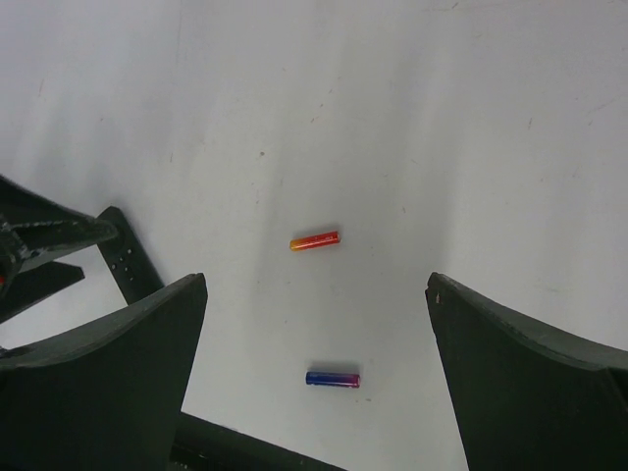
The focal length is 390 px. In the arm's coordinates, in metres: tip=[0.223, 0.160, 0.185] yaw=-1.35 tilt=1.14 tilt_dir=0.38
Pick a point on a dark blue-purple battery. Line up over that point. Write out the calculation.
Dark blue-purple battery: at (317, 378)
Where the gripper would land: (389, 303)
Error right in the image ≈ -0.059 m
Error up in the image ≈ -0.058 m
Image right, in the arm's axes = (cos(yaw), sin(yaw)) = (cos(-1.35), sin(-1.35)) = (0.219, -0.976)
Image up, in the arm's axes = (-sin(yaw), cos(yaw)) = (0.976, 0.219)
Move = error right · image right + error up · image up = -0.059 · (0.219, -0.976) + (-0.058) · (0.976, 0.219) = (-0.070, 0.045) m
New position = tip + move = (0.223, 0.160) + (-0.070, 0.045) = (0.153, 0.205) m
Length of the move = √((-0.070)² + 0.045²) = 0.083 m
Lined up before moving (within 0.02 m)? 0.083 ≥ 0.02, so no
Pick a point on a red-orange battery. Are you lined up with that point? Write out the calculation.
Red-orange battery: at (324, 239)
Where the gripper would land: (389, 303)
Error right in the image ≈ -0.051 m
Error up in the image ≈ 0.053 m
Image right, in the arm's axes = (cos(yaw), sin(yaw)) = (cos(-1.35), sin(-1.35)) = (0.219, -0.976)
Image up, in the arm's axes = (-sin(yaw), cos(yaw)) = (0.976, 0.219)
Move = error right · image right + error up · image up = -0.051 · (0.219, -0.976) + 0.053 · (0.976, 0.219) = (0.041, 0.061) m
New position = tip + move = (0.223, 0.160) + (0.041, 0.061) = (0.264, 0.221) m
Length of the move = √(0.041² + 0.061²) = 0.073 m
Lined up (within 0.02 m)? 0.073 ≥ 0.02, so no
